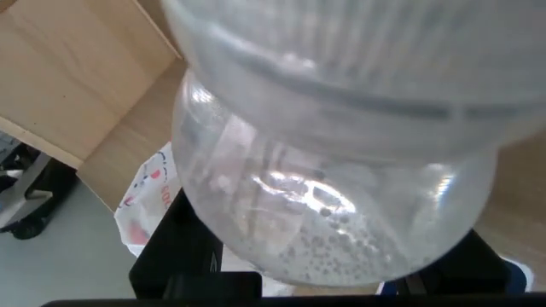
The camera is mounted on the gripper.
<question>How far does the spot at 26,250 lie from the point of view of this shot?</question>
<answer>around 152.5 centimeters</answer>
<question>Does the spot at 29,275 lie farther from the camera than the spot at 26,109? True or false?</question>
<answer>true</answer>
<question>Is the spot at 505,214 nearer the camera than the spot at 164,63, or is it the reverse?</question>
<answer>the spot at 505,214</answer>
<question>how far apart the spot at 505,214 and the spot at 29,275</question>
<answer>around 196.1 centimeters</answer>
